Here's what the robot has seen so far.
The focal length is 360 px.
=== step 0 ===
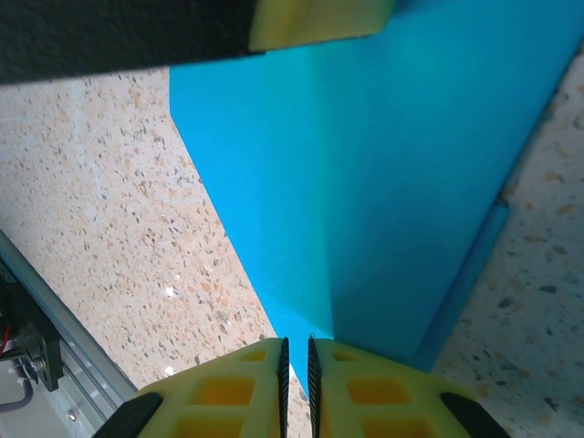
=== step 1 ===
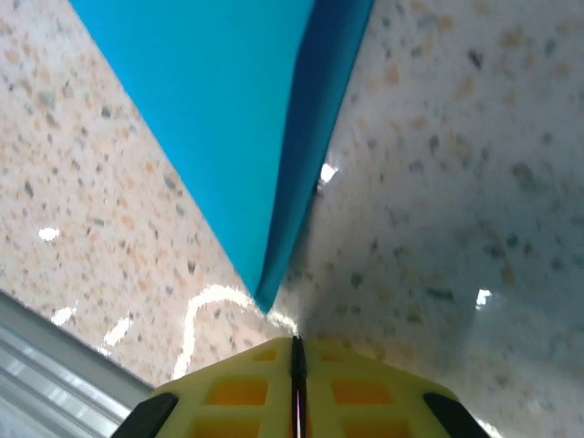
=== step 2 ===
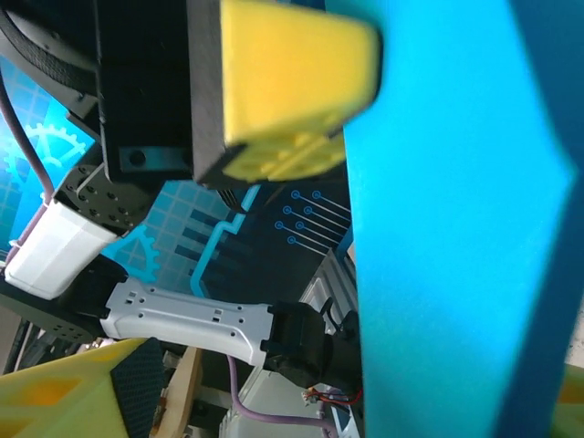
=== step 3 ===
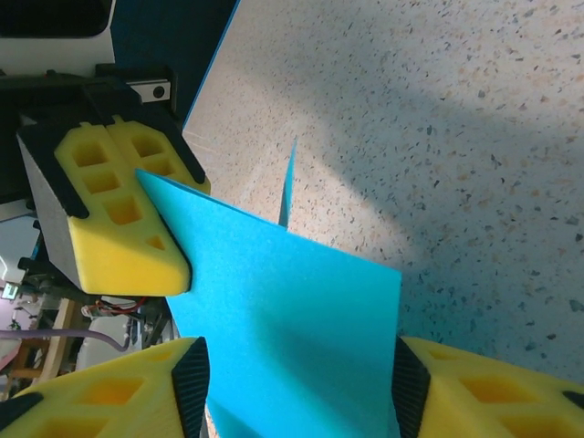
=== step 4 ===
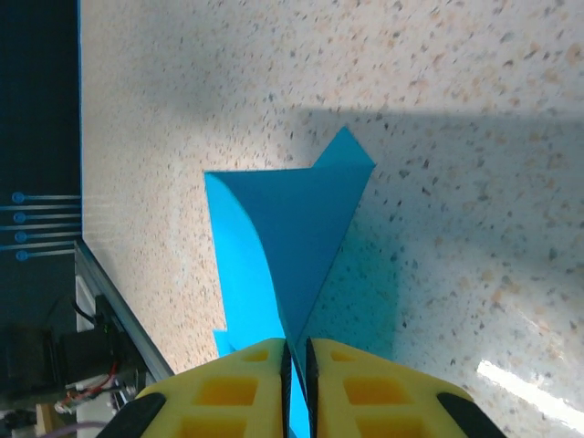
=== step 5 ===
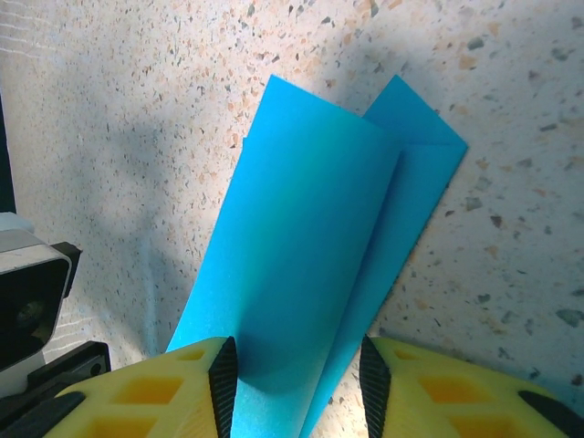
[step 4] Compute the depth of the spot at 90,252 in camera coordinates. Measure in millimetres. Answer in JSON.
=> {"result_mm": 633}
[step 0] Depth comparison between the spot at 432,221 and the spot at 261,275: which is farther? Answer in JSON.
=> {"result": "spot at 261,275"}
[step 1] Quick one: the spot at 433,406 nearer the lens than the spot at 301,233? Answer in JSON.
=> {"result": true}
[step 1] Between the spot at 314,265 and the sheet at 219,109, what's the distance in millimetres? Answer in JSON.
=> {"result_mm": 41}
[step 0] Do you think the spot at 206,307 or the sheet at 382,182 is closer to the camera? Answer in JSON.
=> {"result": "sheet at 382,182"}
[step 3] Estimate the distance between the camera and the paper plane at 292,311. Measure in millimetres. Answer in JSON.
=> {"result_mm": 87}
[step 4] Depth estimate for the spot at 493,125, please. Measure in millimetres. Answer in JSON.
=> {"result_mm": 115}
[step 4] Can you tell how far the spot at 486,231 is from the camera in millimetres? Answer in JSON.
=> {"result_mm": 119}
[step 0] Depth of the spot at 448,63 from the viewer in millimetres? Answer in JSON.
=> {"result_mm": 64}
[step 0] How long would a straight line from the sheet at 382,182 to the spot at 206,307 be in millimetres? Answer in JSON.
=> {"result_mm": 93}
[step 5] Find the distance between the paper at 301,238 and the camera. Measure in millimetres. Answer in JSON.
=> {"result_mm": 84}
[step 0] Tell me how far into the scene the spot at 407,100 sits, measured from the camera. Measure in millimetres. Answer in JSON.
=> {"result_mm": 69}
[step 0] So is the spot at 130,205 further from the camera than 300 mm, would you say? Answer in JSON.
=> {"result": false}
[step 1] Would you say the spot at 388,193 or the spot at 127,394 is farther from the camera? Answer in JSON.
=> {"result": "spot at 127,394"}
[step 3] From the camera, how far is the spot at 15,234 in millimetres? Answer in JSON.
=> {"result_mm": 378}
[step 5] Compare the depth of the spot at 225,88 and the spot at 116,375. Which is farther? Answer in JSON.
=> {"result": "spot at 225,88"}
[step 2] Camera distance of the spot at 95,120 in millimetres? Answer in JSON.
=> {"result_mm": 211}
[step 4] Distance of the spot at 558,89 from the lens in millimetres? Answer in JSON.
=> {"result_mm": 102}
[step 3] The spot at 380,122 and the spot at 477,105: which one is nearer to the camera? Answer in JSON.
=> {"result": "spot at 477,105"}
